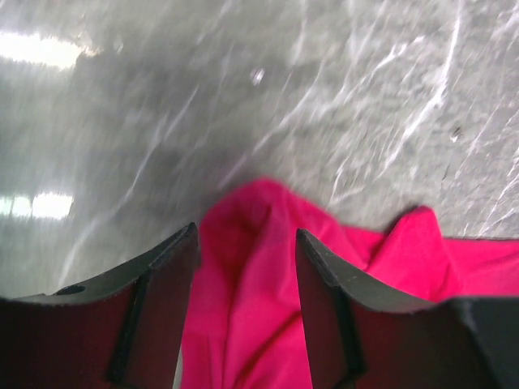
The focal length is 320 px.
[request] How far away is the red cloth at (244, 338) from the hand's fingertips? I need it in centimetres. Just the number.
[reply] 10.1
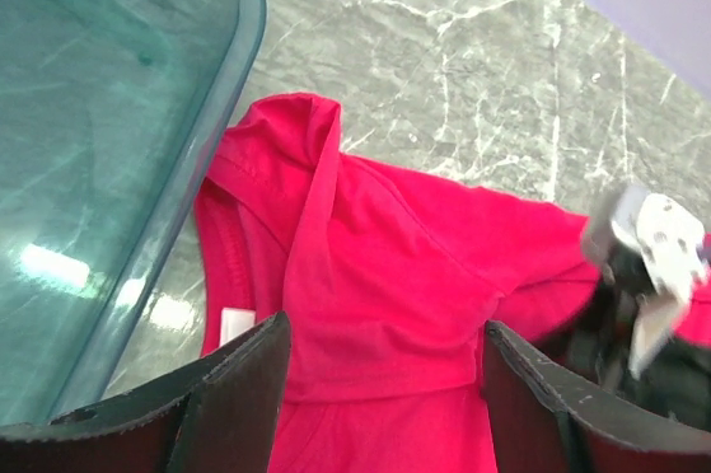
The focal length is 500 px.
[request] How far away is the blue tray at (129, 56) from the hand's fingertips? I need it in centimetres. Just the number.
[reply] 27.5
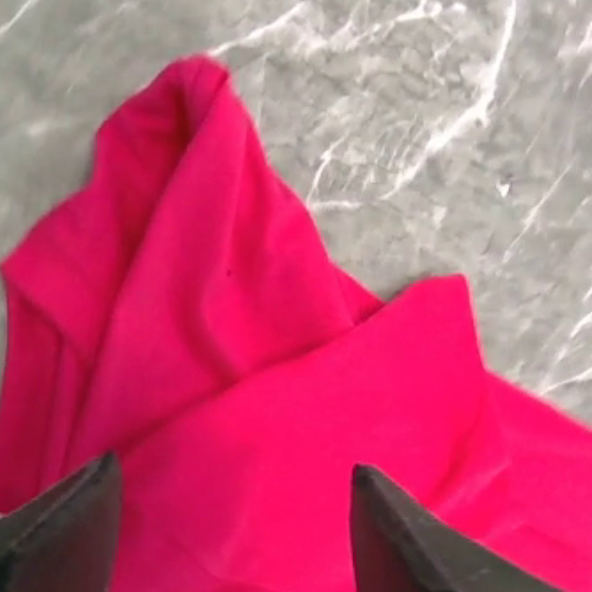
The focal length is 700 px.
[request] How far away is the red cloth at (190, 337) from the hand's fingertips? I need it in centimetres. Just the number.
[reply] 12.6
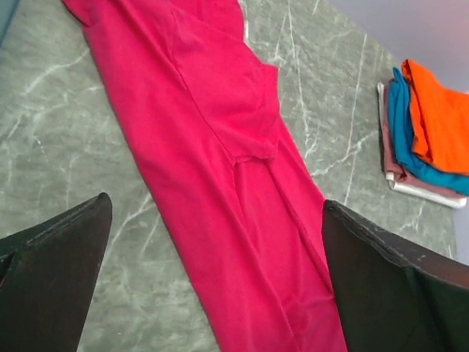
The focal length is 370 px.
[request] How far away is the red cloth at (192, 95) from the hand's fingertips? I need it in centimetres. Just the number.
[reply] 28.6
